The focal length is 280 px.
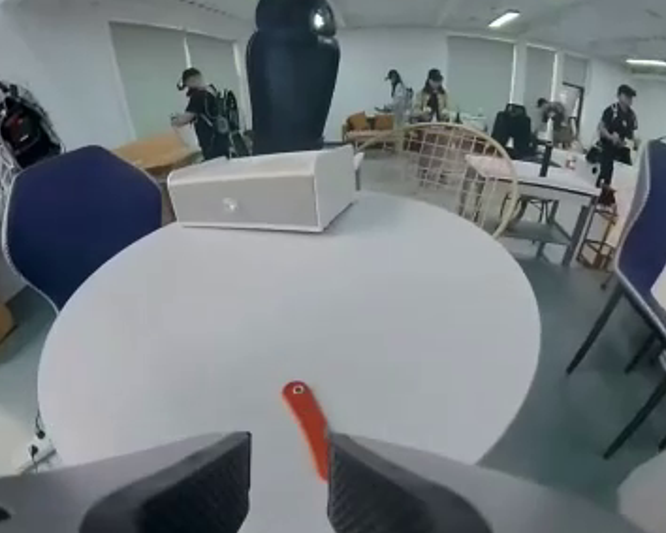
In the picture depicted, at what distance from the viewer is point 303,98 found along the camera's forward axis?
784mm

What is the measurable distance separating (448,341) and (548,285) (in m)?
1.679

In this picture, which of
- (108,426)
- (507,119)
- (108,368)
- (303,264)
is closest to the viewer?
(108,426)

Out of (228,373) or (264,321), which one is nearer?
(228,373)

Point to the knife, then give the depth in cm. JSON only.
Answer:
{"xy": [307, 420], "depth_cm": 13.4}

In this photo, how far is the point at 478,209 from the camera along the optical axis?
1.512 meters

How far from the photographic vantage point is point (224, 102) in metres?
2.705

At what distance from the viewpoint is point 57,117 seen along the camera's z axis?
71.28 inches

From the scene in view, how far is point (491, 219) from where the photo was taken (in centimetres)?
160.2

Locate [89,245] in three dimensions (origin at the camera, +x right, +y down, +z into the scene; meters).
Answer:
(-0.652, -0.074, 0.607)

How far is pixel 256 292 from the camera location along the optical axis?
242mm

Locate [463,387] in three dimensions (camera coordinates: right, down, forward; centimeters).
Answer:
(7.8, 6.8, 15.2)

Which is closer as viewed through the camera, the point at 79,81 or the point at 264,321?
the point at 264,321

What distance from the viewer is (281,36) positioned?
1.983ft

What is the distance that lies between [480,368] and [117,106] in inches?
155.37

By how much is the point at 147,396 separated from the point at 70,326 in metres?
0.157

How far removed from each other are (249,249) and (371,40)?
19.543 ft

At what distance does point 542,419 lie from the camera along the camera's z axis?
78.1cm
